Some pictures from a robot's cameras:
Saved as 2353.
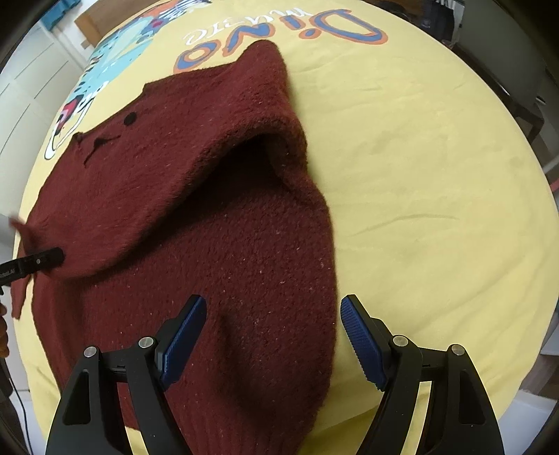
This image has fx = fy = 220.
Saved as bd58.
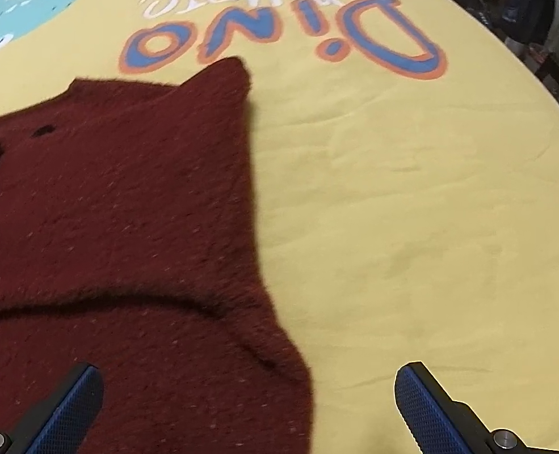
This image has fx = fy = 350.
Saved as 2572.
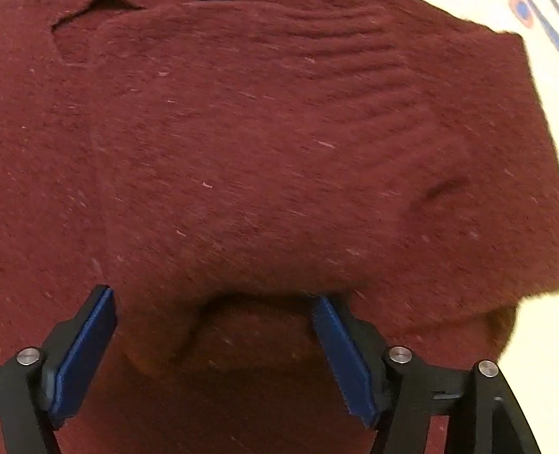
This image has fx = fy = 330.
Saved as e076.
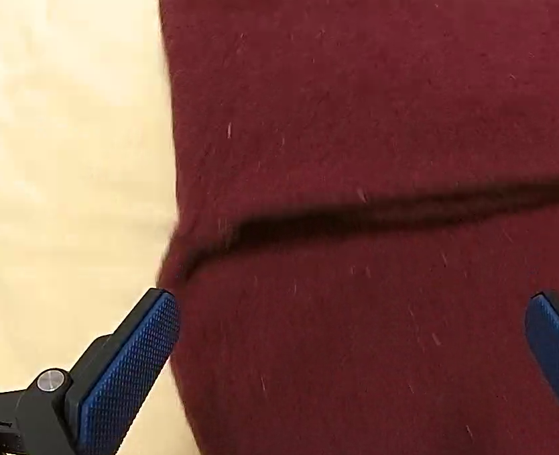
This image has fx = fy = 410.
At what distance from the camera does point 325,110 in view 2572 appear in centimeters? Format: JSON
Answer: {"result_cm": 12.9}
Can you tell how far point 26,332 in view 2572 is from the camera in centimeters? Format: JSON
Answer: {"result_cm": 10.9}
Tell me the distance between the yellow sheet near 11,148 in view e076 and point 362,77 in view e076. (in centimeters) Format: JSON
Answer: {"result_cm": 25.7}
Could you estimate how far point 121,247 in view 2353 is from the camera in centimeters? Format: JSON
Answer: {"result_cm": 16.3}
